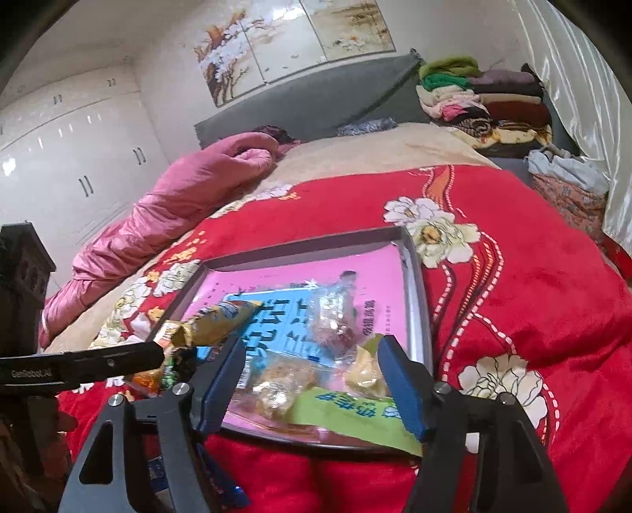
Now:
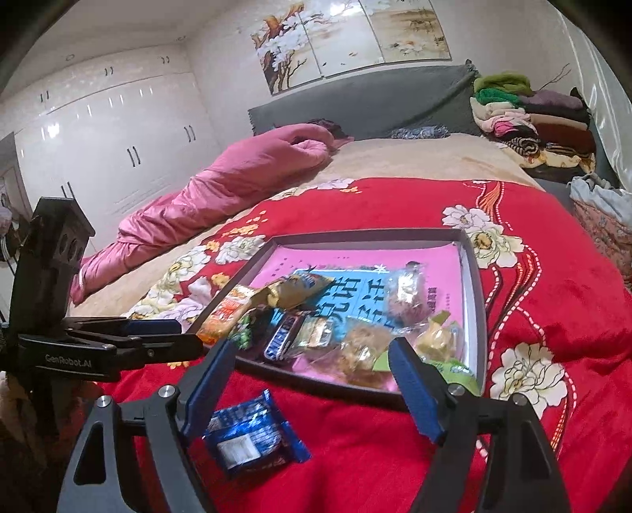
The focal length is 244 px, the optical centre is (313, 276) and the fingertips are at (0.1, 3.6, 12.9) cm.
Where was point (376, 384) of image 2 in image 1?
[295, 432]
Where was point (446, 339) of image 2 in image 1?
[378, 373]
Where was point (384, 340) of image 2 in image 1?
[307, 377]
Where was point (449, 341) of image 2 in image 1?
[381, 377]
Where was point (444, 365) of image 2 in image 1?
[377, 404]
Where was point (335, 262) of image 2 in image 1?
[265, 282]
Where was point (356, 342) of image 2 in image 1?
[271, 384]
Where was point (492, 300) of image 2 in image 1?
[443, 308]
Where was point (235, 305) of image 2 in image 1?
[166, 343]
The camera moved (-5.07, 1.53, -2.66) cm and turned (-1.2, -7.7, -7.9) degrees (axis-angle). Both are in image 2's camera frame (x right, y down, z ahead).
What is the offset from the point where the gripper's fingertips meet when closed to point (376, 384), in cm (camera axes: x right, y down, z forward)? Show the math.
Same point in image 1: (295, 432)
Lens distortion: too large to triangulate
Depth ≈ 16.4 cm
Right of the camera ≈ 4.7 cm
Down from the camera ≈ 8.1 cm
Offset = (right, down, depth) - fingertips = (4.7, 8.1, 16.4) - (0.1, 3.6, 12.9) = (4.6, 4.5, 3.5) cm
Between the fingers? no
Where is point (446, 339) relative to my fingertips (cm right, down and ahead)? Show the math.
Same point in image 1: (378, 373)
Lens distortion: too large to triangulate
Depth ≈ 15.8 cm
Right of the camera ≈ 10.0 cm
Down from the camera ≈ 4.7 cm
Offset = (right, down, depth) - fingertips = (10.0, 4.7, 15.8) - (0.1, 3.6, 12.9) = (9.9, 1.1, 2.9) cm
Between the fingers? no
